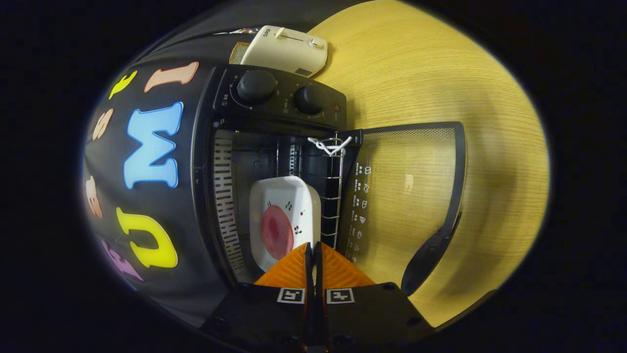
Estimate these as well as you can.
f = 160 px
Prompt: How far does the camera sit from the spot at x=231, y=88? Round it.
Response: Looks like 0.10m.

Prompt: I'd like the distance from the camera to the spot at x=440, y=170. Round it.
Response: Around 0.12m.

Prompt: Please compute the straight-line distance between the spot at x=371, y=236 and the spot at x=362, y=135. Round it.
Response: Approximately 0.14m.

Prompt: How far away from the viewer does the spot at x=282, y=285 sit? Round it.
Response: Estimated at 0.07m.

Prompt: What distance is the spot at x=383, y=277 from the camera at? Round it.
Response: Estimated at 0.16m.

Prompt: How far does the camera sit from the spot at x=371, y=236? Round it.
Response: That's 0.18m.

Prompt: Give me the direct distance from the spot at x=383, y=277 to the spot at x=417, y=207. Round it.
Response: I'd say 0.12m.

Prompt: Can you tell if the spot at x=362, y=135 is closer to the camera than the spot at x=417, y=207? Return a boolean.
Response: False

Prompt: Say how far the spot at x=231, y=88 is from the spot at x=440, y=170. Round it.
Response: My estimate is 0.22m.

